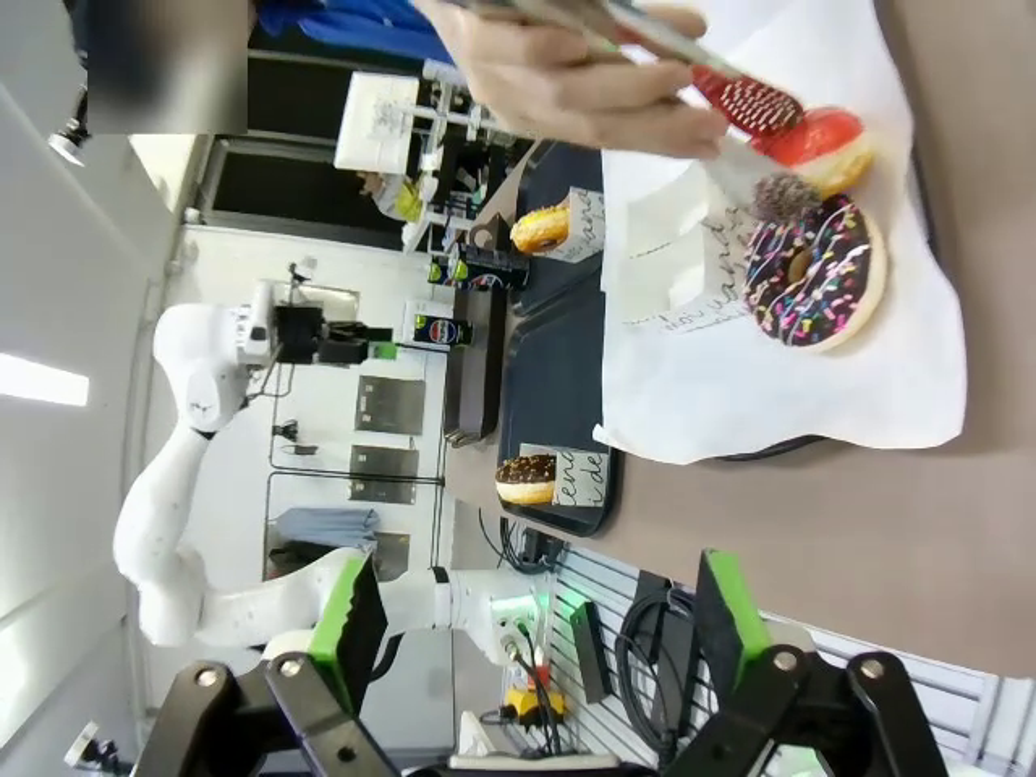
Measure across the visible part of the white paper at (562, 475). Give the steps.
True size ≈ 5.3 cm
Edges: (559, 503), (565, 449)
Apparent size = √((565 - 559)² + (503 - 449)²) = 54 px
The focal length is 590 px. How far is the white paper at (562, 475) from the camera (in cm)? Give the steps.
Distance from the camera = focal length · true size / apparent size = 590 · 5.3 / 54 = 57.9 cm
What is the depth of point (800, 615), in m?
0.309
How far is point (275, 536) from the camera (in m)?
3.753
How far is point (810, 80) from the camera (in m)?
0.300
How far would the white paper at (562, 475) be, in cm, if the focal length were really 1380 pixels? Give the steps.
Distance from the camera = focal length · true size / apparent size = 1380 · 5.3 / 54 = 135.4 cm
